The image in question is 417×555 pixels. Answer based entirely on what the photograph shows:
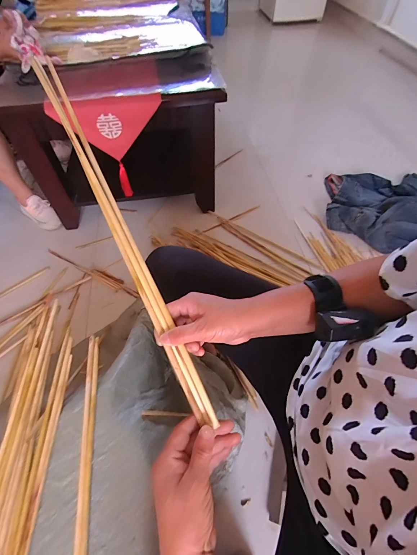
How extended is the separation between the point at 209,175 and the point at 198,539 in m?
1.066

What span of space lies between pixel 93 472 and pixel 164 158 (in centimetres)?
92.1

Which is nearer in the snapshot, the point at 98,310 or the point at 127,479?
the point at 127,479

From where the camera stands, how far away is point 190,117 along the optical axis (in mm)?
889

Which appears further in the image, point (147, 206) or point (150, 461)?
point (147, 206)

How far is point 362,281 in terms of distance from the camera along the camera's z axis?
1.131 feet

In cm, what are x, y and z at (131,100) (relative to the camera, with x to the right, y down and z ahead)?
(-22.0, -50.6, 80.2)

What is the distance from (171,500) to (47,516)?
0.977 ft

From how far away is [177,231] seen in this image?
1.143 m

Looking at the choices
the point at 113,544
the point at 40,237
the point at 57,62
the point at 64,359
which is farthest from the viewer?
the point at 40,237

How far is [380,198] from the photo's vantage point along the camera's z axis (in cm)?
118.2

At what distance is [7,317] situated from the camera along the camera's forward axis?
921 mm

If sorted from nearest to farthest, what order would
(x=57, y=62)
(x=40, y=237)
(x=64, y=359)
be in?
1. (x=64, y=359)
2. (x=57, y=62)
3. (x=40, y=237)

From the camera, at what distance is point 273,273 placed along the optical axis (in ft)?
3.300

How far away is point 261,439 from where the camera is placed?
28.16 inches

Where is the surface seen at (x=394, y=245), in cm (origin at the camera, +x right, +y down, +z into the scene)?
(68.7, -11.8, 103.7)

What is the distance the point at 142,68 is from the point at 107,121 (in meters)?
0.273

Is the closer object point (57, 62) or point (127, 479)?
point (127, 479)

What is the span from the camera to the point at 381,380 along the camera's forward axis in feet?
0.855

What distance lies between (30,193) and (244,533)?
1.334 metres

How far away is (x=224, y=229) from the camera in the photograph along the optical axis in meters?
1.140

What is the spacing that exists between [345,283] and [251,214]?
88.3 centimetres

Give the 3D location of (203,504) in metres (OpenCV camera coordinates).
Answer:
(-0.005, 0.219, 0.271)
